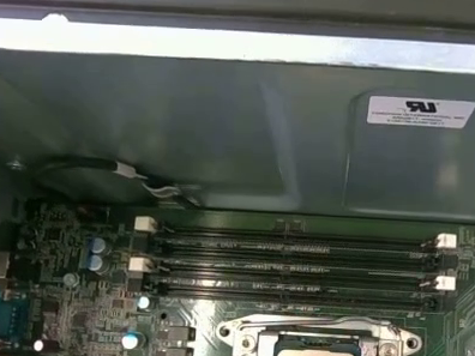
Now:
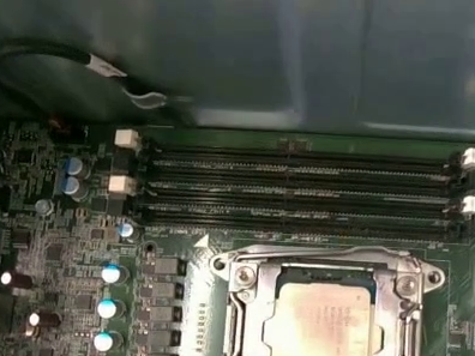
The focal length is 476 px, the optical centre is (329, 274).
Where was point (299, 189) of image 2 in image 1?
[294, 265]
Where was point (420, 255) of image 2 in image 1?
[400, 324]
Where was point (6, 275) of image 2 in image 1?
[38, 342]
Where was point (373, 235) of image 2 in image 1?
[359, 306]
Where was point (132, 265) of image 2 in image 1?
[148, 331]
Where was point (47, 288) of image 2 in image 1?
[73, 351]
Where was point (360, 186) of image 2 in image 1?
[347, 262]
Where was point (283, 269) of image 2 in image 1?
[280, 336]
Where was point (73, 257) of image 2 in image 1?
[96, 324]
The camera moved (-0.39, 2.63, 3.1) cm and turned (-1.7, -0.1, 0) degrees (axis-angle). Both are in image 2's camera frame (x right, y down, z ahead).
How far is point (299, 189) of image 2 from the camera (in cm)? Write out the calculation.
Same point in image 1: (294, 265)
Lens distortion: small
With the camera's turn undone = (294, 265) rotated by (1.7, 0.1, 0) degrees = (295, 251)
Parallax in y = 251 - 189 = 62 px
Pixels from centre = 251 - 274 = -23 px
Depth = (focal length · move down - pixels from centre · move ahead) / parallax = (476 · 2.63 - (-23) · 3.1) / 62 = (1251.88 - (-71.3)) / 62 = 1323.18 / 62 = 21.3 cm
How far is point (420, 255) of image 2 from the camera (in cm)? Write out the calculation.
Same point in image 1: (400, 324)
Lens distortion: small
With the camera's turn undone = (400, 324) rotated by (1.7, 0.1, 0) degrees = (401, 310)
Parallax in y = 310 - 255 = 55 px
Pixels from centre = 310 - 274 = 36 px
Depth = (focal length · move down - pixels from centre · move ahead) / parallax = (476 · 2.63 - 36 · 3.1) / 55 = (1251.88 - 111.6) / 55 = 1140.28 / 55 = 20.7 cm
